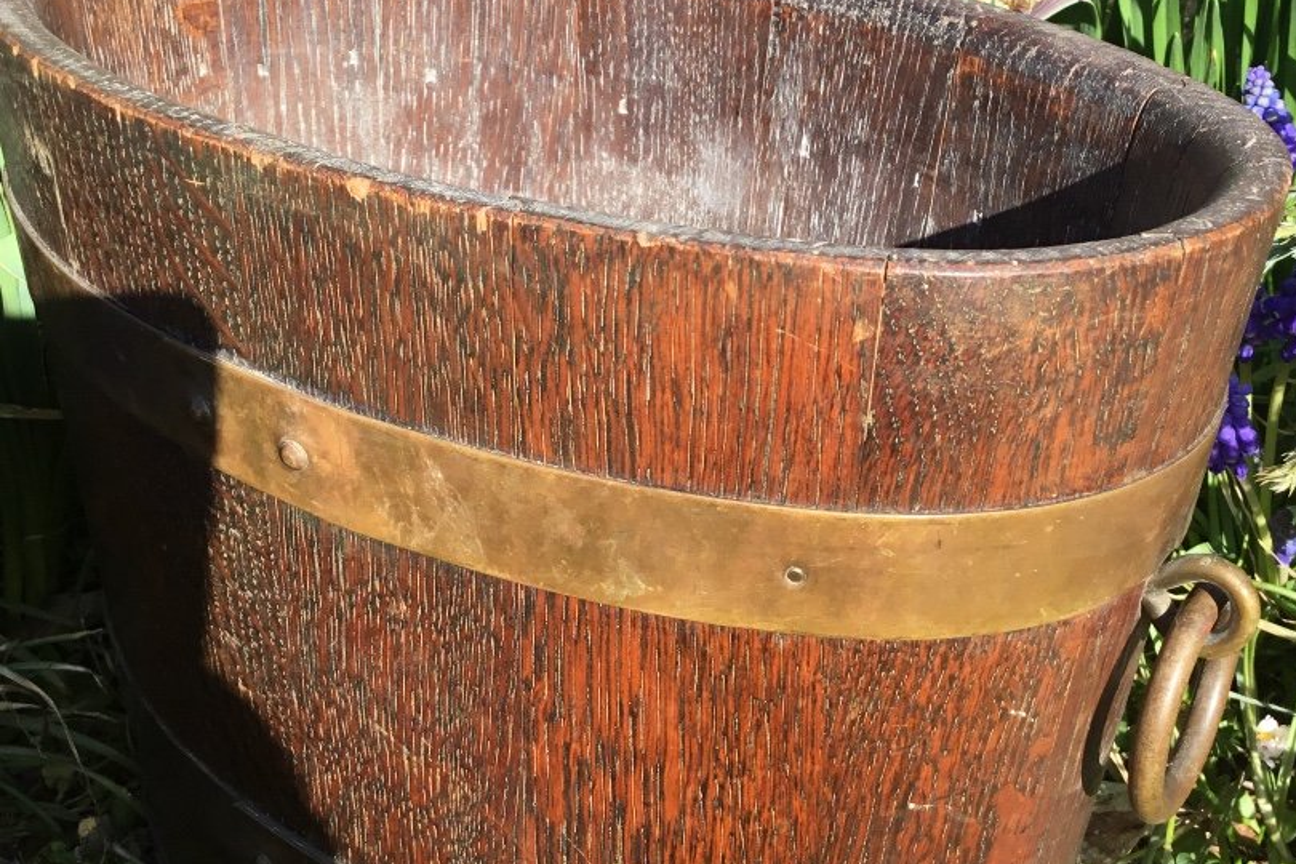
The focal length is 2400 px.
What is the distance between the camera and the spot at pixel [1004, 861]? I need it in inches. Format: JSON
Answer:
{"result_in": 28.8}
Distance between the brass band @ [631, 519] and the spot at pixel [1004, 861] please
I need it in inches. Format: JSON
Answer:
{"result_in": 6.7}
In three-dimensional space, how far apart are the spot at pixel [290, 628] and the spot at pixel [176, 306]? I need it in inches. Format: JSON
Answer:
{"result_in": 4.1}
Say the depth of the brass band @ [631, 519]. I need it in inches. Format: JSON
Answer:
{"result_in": 26.1}
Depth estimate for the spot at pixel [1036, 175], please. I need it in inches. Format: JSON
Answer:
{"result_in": 32.0}
